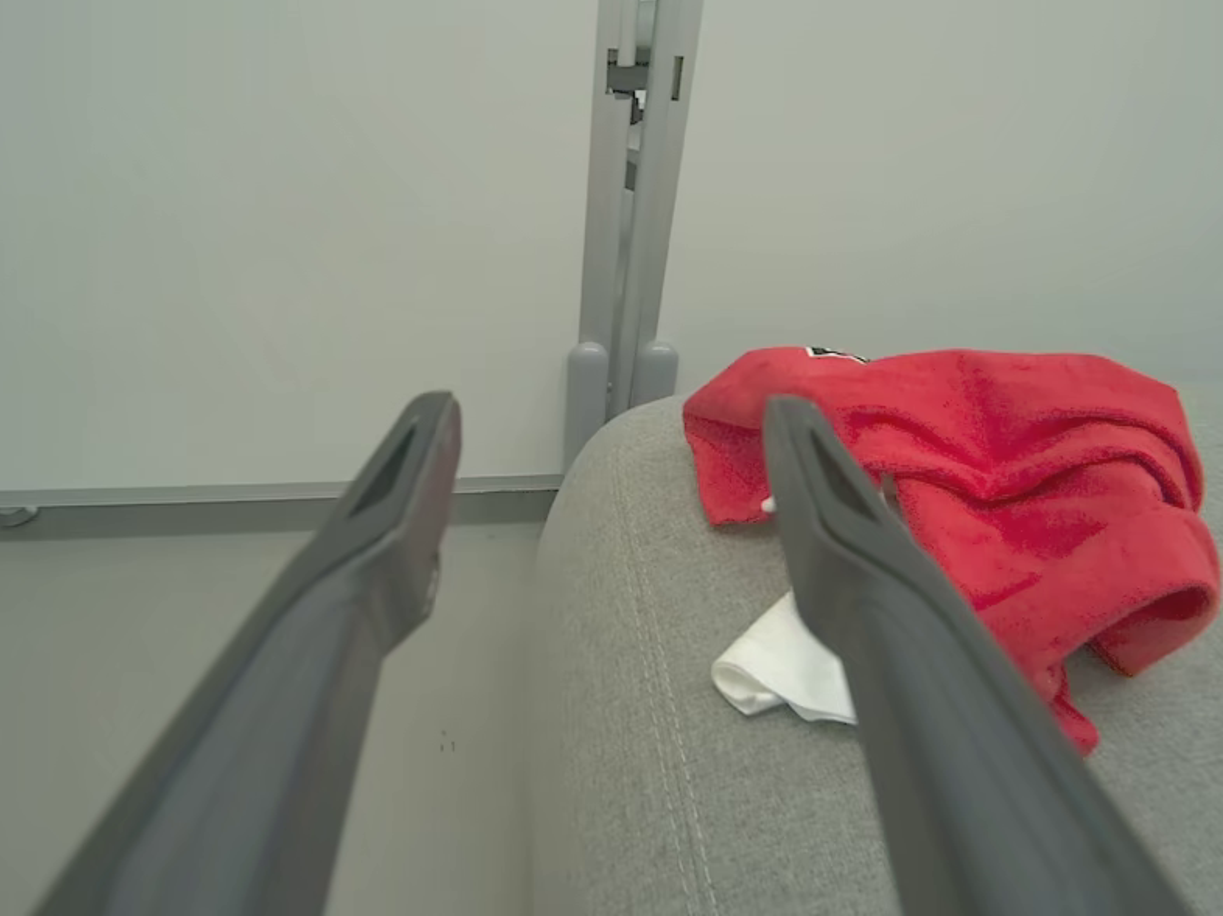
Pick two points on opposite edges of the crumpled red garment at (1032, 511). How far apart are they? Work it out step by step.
Physical span: about 17.2 cm
Edge pixels: (766, 348), (1211, 621)
Span in pixels = sqrt((1211 - 766)^2 + (621 - 348)^2) = 522 px
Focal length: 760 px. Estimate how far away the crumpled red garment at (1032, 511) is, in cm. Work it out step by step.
Depth = focal length * physical span / span in pixels = 760 * 17.2 / 522 = 25.0 cm
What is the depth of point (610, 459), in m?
0.423
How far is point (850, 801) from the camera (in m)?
0.231
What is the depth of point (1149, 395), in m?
0.252
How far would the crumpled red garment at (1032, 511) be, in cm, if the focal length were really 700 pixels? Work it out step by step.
Depth = focal length * physical span / span in pixels = 700 * 17.2 / 522 = 23.1 cm
